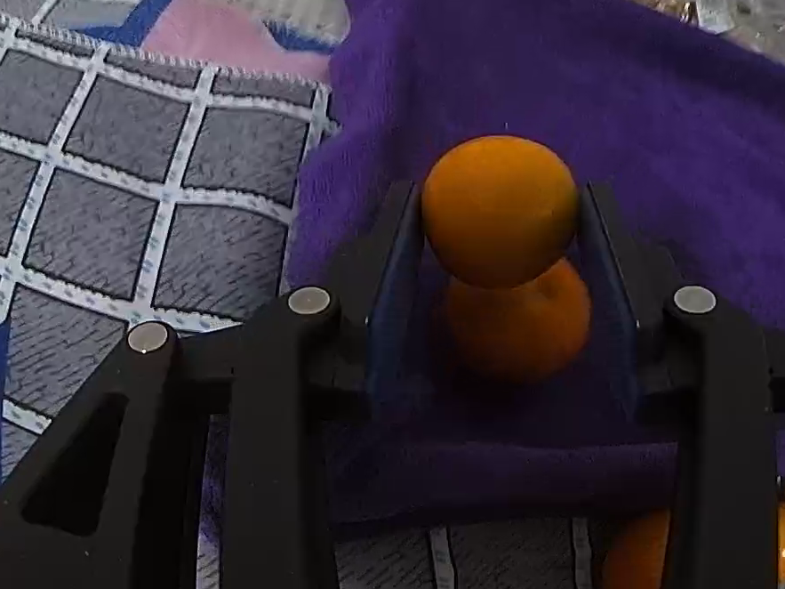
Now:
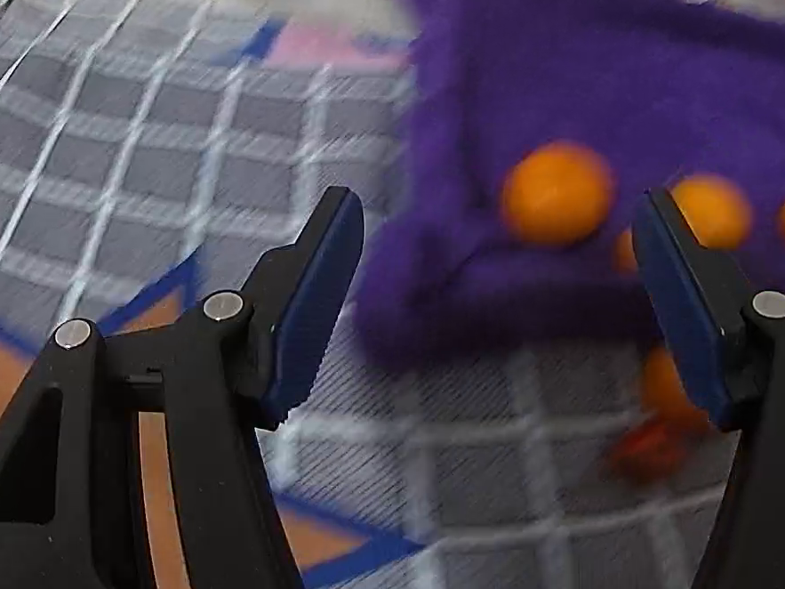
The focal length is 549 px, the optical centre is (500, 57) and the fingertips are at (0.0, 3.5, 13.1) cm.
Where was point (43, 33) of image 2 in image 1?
out of view
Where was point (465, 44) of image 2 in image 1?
[413, 46]
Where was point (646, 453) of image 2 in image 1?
out of view
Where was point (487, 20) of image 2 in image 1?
[447, 17]
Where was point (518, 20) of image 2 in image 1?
[490, 25]
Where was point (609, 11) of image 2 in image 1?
[608, 30]
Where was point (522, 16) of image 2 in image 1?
[495, 20]
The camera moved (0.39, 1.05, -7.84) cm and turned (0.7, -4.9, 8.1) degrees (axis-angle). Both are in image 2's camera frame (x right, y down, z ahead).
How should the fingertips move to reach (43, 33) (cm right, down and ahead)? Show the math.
Match in image 1: out of view, so can't triangulate
Estimated depth: about 21.9 cm
Right of the camera: about -24.7 cm
Down from the camera: about -1.3 cm
From the fingertips = (right, down, depth) - fingertips = (-24.7, -1.3, 21.9) - (0.0, 3.5, 13.1) = (-24.7, -4.8, 8.8) cm
Between the fingers? no
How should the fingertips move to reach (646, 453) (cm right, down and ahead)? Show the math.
Match in image 1: out of view, so can't triangulate
Estimated depth: about 14.2 cm
Right of the camera: about 4.8 cm
Down from the camera: about 13.1 cm
From the fingertips = (right, down, depth) - fingertips = (4.8, 13.1, 14.2) - (0.0, 3.5, 13.1) = (4.8, 9.6, 1.1) cm
Between the fingers? no
